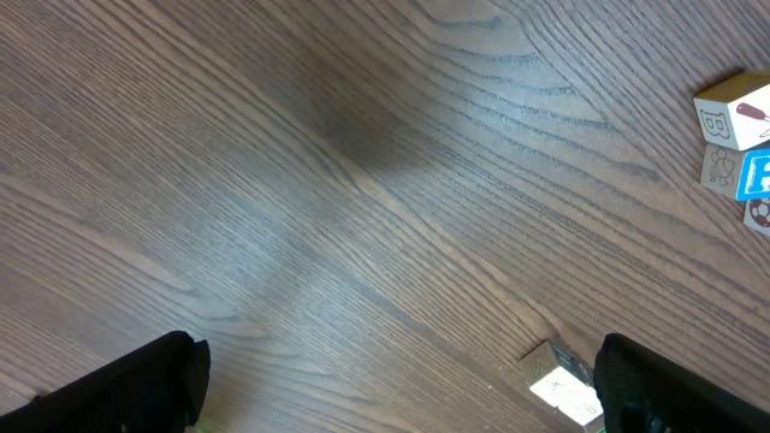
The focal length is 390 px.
[request] Would you need to slide right to line up with the small cube at (x=734, y=104)?
[reply] yes
[request] fingertips to the small cube at (x=734, y=104), forward component along the gripper's pointing direction only? [millimeters] Reply in plain English.
[reply] Depth-wise, along the approach, the small cube at (x=734, y=104) lies in front of the fingers by 141 millimeters.
[request] Vertically, in the tool's frame, how far is it from the tool tip's line to the small cube at (x=734, y=104)? [millimeters] Reply in plain English.
[reply] To bring the jaws onto the small cube at (x=734, y=104) vertically in the wrist view, the gripper should travel 36 millimeters up.
